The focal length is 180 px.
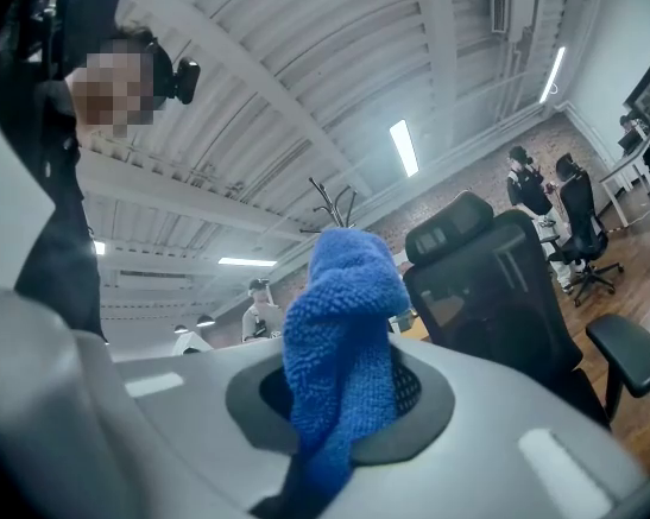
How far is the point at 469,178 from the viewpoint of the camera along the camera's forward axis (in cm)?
236.1

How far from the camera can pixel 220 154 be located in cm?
163.5

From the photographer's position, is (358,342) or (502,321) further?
(502,321)

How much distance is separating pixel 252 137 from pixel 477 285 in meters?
2.177

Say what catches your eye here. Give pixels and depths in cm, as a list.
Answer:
- cloth [340,330]: 7.1 cm
- chair [499,296]: 41.2 cm

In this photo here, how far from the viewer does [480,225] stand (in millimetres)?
462

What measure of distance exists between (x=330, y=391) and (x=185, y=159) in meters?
2.327

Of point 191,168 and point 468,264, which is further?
point 191,168

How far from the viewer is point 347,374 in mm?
71

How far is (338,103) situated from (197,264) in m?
3.712

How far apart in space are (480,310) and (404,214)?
9.784ft

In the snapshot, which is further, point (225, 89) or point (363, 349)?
point (225, 89)

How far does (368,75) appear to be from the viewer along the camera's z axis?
1.238 metres

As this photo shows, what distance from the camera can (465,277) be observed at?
0.516 m

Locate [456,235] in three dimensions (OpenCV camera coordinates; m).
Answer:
(0.474, -0.078, 0.544)

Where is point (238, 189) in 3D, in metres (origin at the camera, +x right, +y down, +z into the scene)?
(-1.178, -0.910, 2.199)

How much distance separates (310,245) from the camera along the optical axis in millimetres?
3692

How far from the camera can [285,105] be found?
1.244 metres
